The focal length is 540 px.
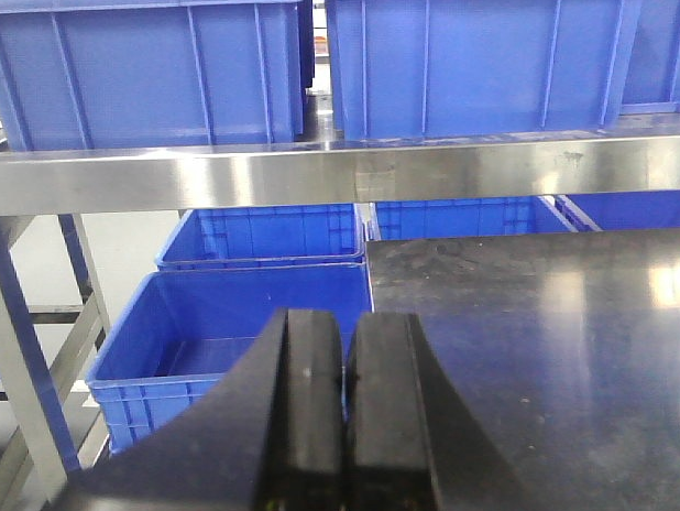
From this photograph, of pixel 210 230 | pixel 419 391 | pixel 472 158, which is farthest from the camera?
pixel 210 230

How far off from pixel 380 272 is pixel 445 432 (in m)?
0.461

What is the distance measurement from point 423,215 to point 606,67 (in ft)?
2.271

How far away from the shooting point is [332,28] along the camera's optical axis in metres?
0.571

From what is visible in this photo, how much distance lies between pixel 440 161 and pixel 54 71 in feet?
1.359

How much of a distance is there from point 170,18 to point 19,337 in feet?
1.390

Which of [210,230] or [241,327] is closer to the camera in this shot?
[241,327]

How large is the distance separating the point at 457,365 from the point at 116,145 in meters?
0.436

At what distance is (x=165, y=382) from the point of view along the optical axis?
0.797 metres

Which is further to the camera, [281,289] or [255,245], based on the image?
[255,245]

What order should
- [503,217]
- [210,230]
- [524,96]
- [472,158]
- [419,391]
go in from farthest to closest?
[210,230] > [503,217] > [524,96] > [472,158] > [419,391]

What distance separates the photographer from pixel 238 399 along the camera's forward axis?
0.083m

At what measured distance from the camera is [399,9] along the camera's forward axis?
555 mm

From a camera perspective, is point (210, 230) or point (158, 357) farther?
point (210, 230)

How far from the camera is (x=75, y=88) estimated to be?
563 mm

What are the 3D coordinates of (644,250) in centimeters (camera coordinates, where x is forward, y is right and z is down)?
(55.6, 30.5, -0.5)

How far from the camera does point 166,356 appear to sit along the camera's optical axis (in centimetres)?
107.4

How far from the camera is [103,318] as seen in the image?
1.501 metres

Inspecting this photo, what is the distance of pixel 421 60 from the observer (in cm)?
58.1

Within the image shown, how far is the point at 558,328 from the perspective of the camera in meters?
0.448

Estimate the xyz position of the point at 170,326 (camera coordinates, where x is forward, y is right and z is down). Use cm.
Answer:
(109.9, -34.2, 14.3)

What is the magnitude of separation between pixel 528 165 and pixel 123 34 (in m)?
0.436

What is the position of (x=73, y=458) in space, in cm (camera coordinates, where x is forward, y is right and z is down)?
(78.6, -37.9, 28.8)
